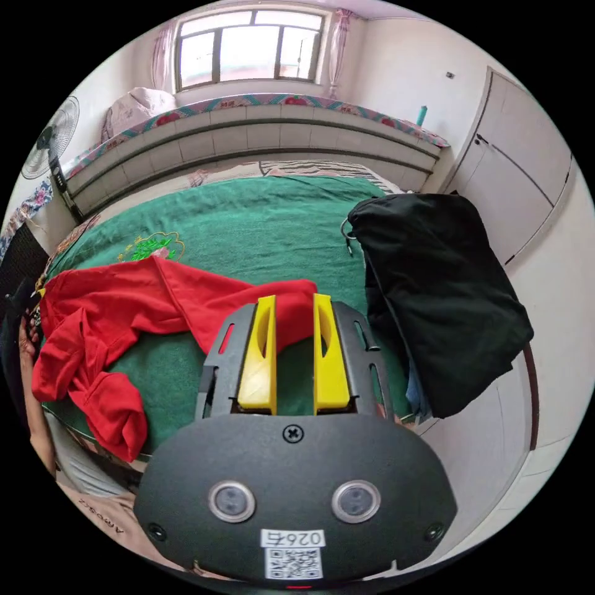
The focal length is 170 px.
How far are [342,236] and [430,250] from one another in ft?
0.887

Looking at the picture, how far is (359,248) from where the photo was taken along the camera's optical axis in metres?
0.490

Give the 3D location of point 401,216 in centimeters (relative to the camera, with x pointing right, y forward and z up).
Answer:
(21.8, 31.2, 18.1)

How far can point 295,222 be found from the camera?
516mm

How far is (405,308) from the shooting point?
295 millimetres

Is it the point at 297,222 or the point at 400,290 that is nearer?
the point at 400,290

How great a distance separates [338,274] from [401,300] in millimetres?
179

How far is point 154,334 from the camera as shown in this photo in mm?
315

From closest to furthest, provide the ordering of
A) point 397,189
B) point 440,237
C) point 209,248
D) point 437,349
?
point 437,349 → point 440,237 → point 209,248 → point 397,189

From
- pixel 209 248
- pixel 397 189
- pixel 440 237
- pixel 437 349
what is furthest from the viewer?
pixel 397 189

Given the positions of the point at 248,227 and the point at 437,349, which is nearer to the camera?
the point at 437,349

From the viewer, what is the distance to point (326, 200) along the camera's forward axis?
1.990ft

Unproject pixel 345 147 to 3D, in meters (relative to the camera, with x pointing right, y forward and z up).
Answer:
(0.449, 1.301, 1.517)

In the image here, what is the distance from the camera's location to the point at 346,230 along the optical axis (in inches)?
20.43

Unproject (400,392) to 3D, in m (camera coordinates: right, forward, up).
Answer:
(0.220, 0.314, -0.200)

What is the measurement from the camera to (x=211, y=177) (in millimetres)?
669

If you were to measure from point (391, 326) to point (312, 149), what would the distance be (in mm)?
1715

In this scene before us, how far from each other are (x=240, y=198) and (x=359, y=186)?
53.3 centimetres

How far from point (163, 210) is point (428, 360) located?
928 millimetres

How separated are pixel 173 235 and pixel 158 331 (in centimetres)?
33.2

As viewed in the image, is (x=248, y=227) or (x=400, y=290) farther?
(x=248, y=227)

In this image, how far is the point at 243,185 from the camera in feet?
1.910

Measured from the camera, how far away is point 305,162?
2.655 feet
